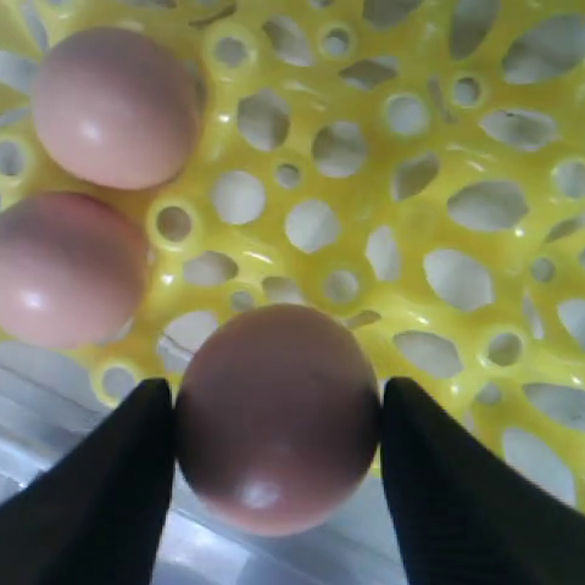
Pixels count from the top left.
**Question:** How far does the camera sit from the brown egg at <278, 405>?
[A] 105 millimetres [B] 23 millimetres [C] 38 millimetres [D] 64 millimetres
**Answer:** A

**Question:** Would the brown egg at <278, 405> go between two walls 70 millimetres apart?
[A] No [B] Yes
**Answer:** B

